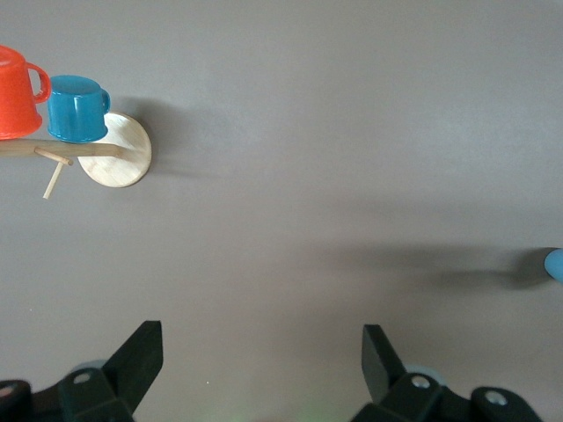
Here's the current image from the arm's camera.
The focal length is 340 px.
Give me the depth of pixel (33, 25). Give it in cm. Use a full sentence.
Pixel (33, 25) has a depth from the camera of 57.8 centimetres.

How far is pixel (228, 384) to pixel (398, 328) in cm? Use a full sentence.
The 3D distance between pixel (228, 384) and pixel (398, 328) comes to 36.1 centimetres.

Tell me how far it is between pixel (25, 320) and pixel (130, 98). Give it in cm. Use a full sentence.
The distance of pixel (25, 320) from pixel (130, 98) is about 49.0 centimetres.

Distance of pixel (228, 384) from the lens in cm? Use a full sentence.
Seen from the camera, pixel (228, 384) lies at a depth of 69.1 centimetres.

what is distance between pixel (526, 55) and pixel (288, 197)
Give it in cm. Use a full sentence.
The Euclidean distance from pixel (526, 55) to pixel (288, 197) measures 46.7 centimetres.

